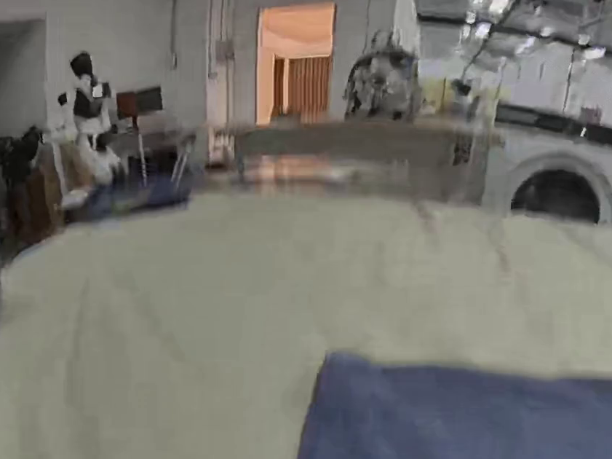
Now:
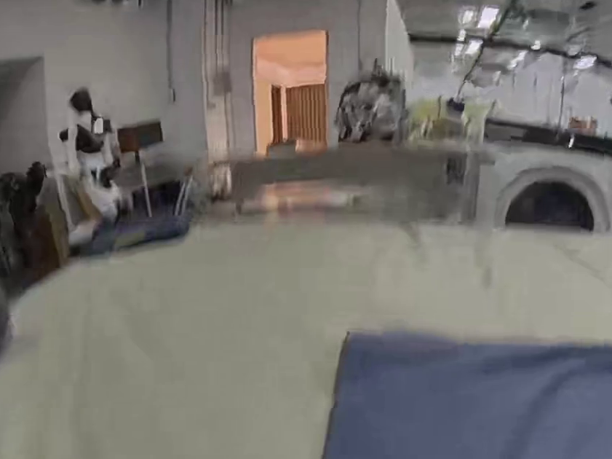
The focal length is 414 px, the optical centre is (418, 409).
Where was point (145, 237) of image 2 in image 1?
[141, 204]
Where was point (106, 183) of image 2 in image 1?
[102, 149]
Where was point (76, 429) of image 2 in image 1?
[69, 406]
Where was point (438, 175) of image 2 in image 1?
[445, 155]
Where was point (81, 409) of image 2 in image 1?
[74, 384]
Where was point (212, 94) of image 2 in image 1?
[214, 63]
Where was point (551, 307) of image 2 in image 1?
[564, 299]
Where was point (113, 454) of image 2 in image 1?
[109, 435]
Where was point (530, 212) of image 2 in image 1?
[534, 198]
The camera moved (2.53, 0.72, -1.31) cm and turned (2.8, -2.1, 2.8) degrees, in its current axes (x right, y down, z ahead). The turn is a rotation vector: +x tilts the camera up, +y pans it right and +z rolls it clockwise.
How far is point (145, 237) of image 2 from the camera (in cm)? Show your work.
In image 1: (141, 204)
Lens distortion: too large to triangulate
Depth ≈ 74.2 cm
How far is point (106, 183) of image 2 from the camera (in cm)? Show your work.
In image 1: (102, 149)
Lens distortion: too large to triangulate
Depth ≈ 248.4 cm
